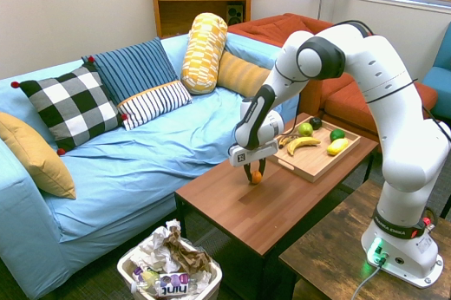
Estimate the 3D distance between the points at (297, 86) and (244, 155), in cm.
39.7
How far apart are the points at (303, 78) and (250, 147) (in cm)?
28.9
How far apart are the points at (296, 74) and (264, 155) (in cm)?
45.0
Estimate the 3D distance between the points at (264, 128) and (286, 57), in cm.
25.8
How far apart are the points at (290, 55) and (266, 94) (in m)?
0.130
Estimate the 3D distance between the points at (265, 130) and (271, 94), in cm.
16.4
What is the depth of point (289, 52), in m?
0.937
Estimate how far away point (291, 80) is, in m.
0.969
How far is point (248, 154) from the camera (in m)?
1.298
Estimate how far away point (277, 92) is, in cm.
99.3
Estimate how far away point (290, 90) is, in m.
0.993
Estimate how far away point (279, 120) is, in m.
1.162
